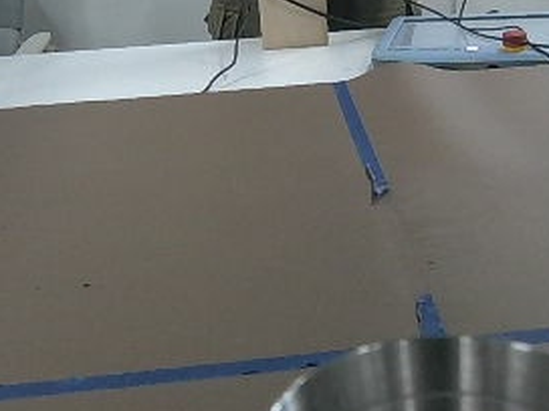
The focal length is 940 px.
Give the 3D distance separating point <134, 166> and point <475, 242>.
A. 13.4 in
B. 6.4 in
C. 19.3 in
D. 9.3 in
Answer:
D
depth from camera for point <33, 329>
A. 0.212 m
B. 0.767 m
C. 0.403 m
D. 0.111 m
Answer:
C
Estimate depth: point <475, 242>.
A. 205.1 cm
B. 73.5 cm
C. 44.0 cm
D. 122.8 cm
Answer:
C
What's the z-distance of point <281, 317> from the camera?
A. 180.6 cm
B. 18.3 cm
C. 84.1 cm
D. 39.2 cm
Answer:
D
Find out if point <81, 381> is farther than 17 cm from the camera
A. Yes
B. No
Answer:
A
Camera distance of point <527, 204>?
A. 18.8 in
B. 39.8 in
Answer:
A
